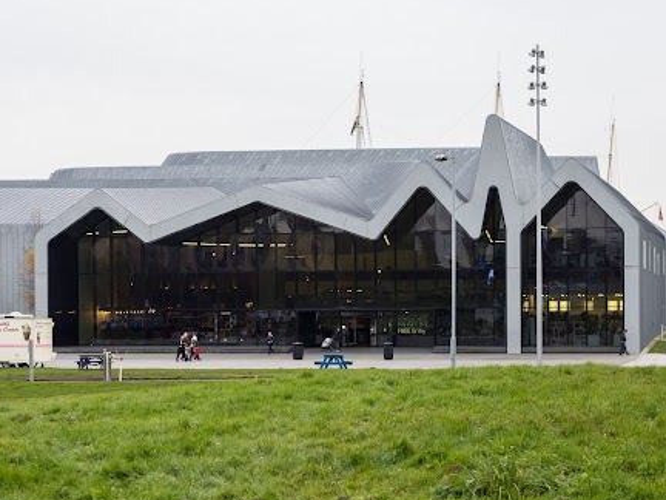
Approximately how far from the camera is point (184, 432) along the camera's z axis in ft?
48.5

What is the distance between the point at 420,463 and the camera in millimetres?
13213

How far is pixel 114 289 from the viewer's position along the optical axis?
65.8 meters

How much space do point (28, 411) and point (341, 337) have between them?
48.2 metres

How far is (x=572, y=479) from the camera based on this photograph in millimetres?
12242

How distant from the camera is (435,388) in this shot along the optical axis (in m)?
17.7

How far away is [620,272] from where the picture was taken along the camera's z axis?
59456mm

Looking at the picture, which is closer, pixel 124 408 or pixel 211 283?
pixel 124 408

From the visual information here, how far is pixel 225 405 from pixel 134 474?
13.1ft

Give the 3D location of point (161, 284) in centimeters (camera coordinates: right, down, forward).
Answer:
(-1034, 209, 6494)

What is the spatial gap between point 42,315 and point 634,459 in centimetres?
5577

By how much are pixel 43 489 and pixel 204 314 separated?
5271 cm

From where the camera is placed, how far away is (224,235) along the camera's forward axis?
64535mm

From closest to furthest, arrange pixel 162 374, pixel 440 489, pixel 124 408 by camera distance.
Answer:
pixel 440 489, pixel 124 408, pixel 162 374

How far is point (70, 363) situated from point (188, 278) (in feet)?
44.5

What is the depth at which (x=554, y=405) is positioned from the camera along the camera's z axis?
15402mm

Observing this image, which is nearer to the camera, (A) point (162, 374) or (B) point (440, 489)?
(B) point (440, 489)

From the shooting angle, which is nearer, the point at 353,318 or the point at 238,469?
the point at 238,469

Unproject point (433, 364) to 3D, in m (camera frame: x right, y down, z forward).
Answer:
(4.54, 5.17, 48.75)

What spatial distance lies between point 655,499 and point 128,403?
8967 millimetres

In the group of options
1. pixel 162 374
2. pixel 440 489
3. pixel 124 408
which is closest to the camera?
pixel 440 489

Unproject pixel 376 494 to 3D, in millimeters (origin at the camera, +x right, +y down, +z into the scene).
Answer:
(497, 2764, 12225)

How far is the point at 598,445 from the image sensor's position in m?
13.3
